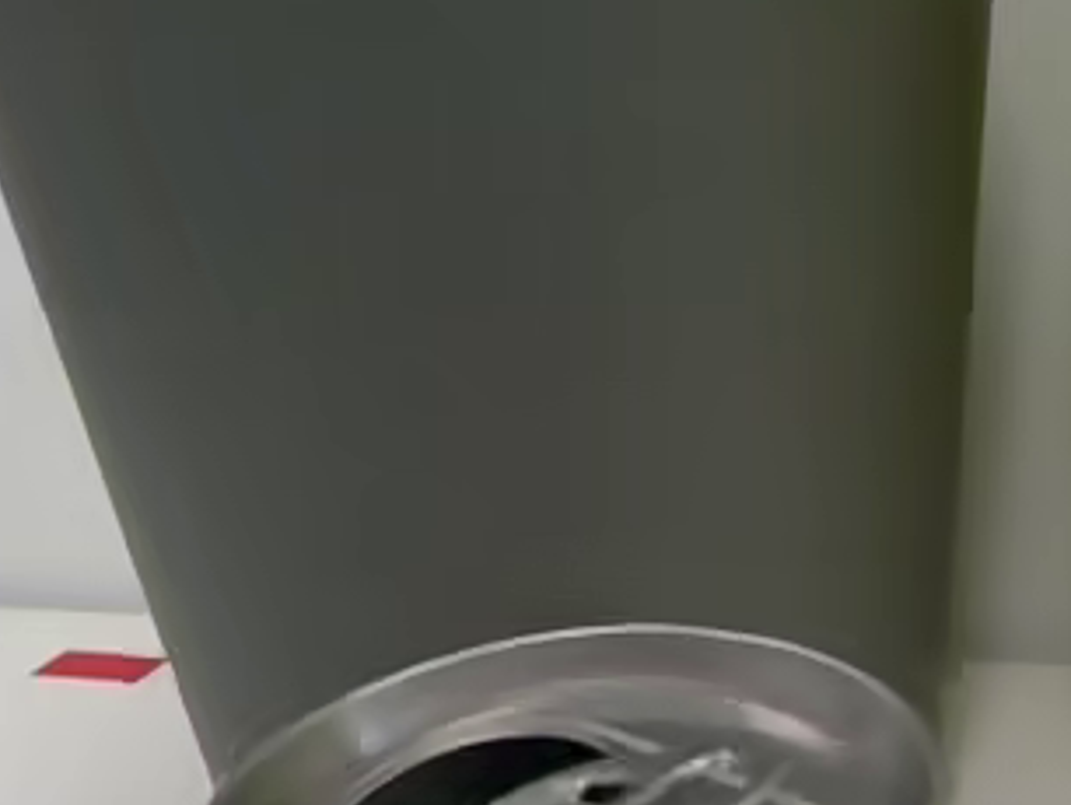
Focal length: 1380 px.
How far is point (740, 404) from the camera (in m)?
0.219
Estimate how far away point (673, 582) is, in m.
0.228
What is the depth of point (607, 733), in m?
0.105
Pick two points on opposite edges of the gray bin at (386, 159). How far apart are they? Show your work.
Actual size ≈ 16.3 cm
Opposite edges: (19, 232), (974, 147)
Apparent size = √((974 − 19)² + (232 − 147)²) = 959 px
